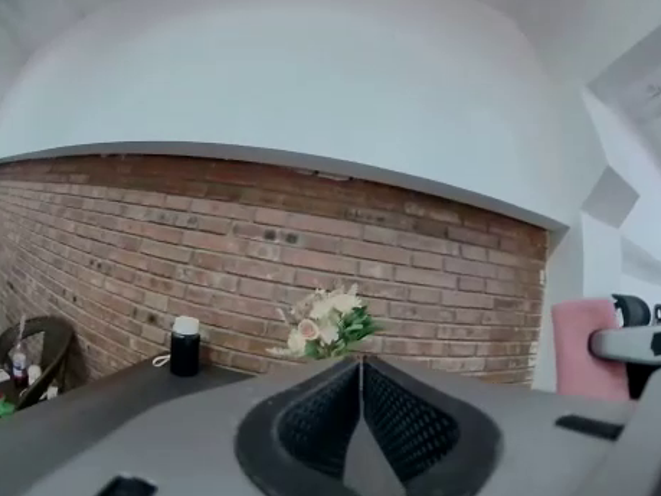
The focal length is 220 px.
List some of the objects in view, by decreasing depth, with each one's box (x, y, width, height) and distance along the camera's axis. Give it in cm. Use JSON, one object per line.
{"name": "black jar with white lid", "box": [170, 316, 30, 60], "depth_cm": 46.8}
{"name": "flower bouquet", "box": [269, 284, 111, 75], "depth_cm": 43.6}

